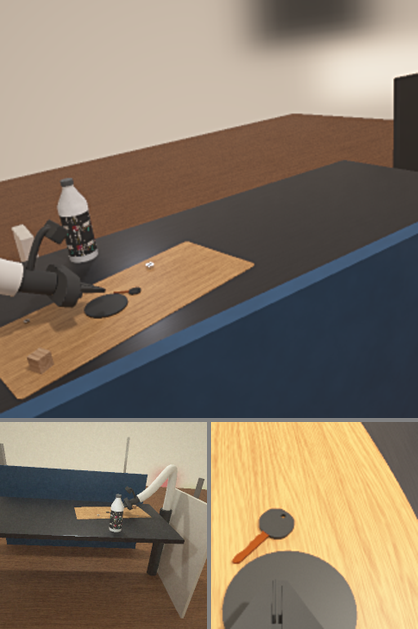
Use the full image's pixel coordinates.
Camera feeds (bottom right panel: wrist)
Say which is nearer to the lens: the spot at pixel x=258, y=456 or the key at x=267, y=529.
The key at x=267, y=529

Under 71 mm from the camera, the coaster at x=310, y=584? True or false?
False

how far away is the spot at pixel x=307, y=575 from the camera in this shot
Approx. 17.2 cm

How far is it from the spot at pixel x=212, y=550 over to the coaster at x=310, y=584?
Approx. 7.1 cm

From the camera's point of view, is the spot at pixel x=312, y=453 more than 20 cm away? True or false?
True

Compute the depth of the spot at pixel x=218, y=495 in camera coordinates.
Approx. 20.2 cm

